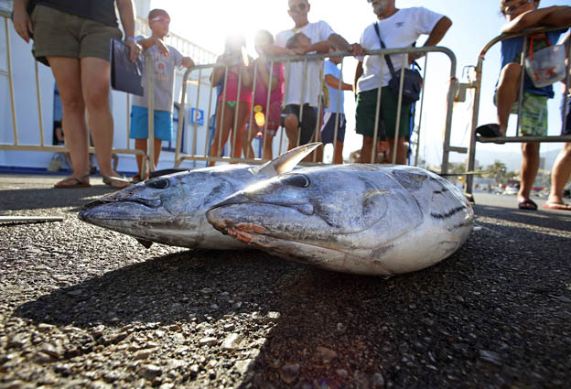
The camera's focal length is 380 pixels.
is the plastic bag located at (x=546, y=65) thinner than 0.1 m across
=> no
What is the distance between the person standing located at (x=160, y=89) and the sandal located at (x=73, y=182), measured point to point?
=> roughly 1.16 m
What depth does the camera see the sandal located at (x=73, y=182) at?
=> roughly 2.44 m
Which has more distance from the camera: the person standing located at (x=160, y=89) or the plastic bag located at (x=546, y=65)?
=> the person standing
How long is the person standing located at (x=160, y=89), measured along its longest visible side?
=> roughly 1.43 m
